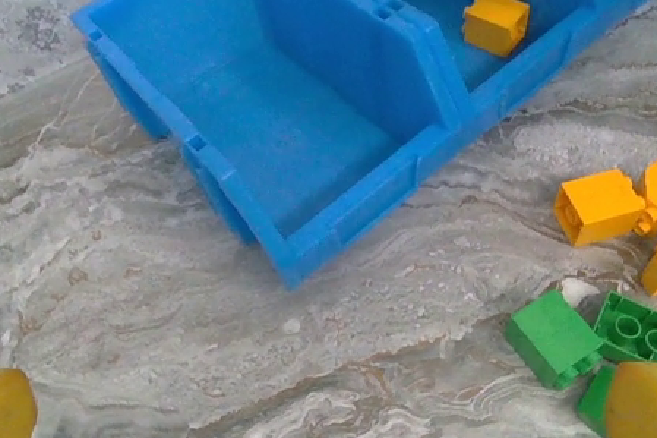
**Robot, how far forward along the gripper's axis is the blue bin at (x=306, y=68) from your fingertips? In inches, please. A rough figure will do.**
About 16 inches.

